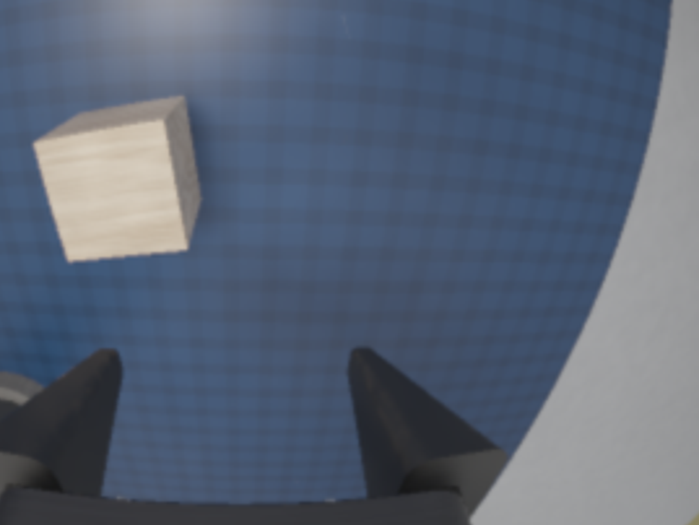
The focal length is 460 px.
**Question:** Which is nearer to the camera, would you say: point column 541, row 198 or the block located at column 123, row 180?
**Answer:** That would be the block located at column 123, row 180.

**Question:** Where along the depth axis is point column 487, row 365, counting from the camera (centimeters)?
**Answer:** Approximately 34.3 cm.

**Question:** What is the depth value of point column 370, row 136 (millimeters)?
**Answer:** I'd estimate 236 mm.

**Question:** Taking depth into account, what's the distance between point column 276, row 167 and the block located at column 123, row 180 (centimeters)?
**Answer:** Roughly 8.8 cm.

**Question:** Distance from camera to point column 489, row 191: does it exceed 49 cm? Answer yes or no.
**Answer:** no

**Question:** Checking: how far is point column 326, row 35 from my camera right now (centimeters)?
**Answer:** It's about 20.5 cm away.

